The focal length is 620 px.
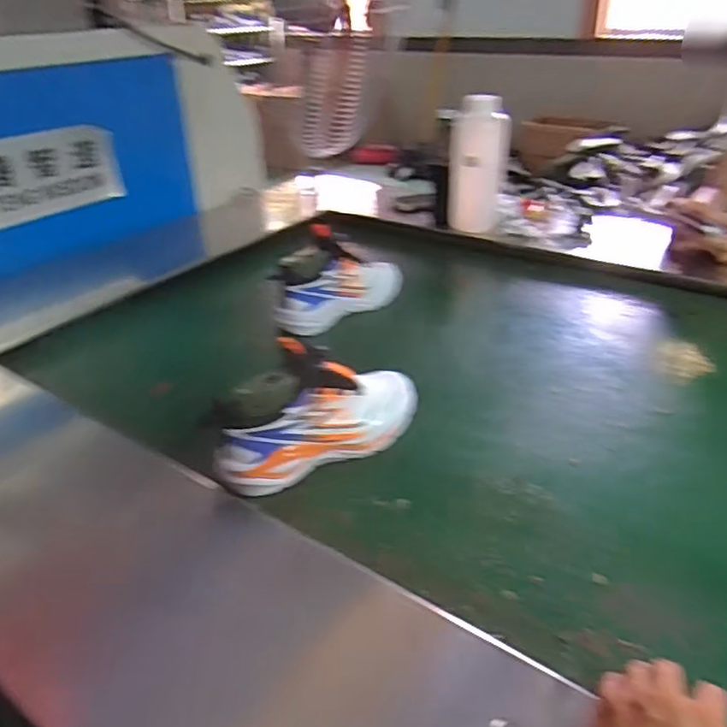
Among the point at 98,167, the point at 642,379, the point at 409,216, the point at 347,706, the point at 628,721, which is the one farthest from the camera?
the point at 409,216

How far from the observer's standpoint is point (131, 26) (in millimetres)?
1181

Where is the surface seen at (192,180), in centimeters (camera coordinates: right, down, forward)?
(-38.6, -41.5, 141.2)

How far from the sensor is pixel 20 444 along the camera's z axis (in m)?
1.236

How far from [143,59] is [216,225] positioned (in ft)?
1.218

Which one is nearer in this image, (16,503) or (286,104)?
(16,503)

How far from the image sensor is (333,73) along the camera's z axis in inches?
69.18

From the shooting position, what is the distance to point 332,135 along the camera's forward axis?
1851 millimetres

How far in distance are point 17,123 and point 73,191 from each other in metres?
0.145

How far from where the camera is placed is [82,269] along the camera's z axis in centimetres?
130.1

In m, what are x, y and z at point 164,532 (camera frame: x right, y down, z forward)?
(-0.444, 0.377, 1.392)

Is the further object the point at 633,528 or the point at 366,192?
the point at 366,192

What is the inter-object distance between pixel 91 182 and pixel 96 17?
28.9 centimetres

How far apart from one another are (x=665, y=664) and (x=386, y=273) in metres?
0.731

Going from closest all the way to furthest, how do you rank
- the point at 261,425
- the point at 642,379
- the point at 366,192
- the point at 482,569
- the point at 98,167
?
the point at 482,569, the point at 261,425, the point at 642,379, the point at 98,167, the point at 366,192

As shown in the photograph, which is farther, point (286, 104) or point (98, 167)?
point (286, 104)

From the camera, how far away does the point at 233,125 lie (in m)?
1.421

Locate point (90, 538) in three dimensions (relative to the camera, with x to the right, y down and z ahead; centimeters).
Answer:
(-60.2, 38.5, 137.4)

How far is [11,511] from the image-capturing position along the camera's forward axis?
1.258m

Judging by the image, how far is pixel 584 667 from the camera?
476mm

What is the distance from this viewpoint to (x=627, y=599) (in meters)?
0.538

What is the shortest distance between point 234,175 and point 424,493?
1057mm

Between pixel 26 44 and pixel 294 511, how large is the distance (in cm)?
97.6
